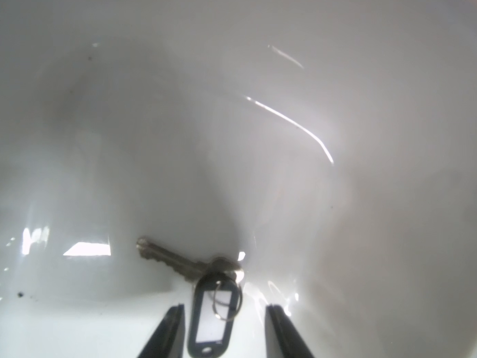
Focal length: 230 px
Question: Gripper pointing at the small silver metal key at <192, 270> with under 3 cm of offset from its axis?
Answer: Yes.

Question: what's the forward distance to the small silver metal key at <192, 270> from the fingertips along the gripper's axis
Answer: ~0.02 m.

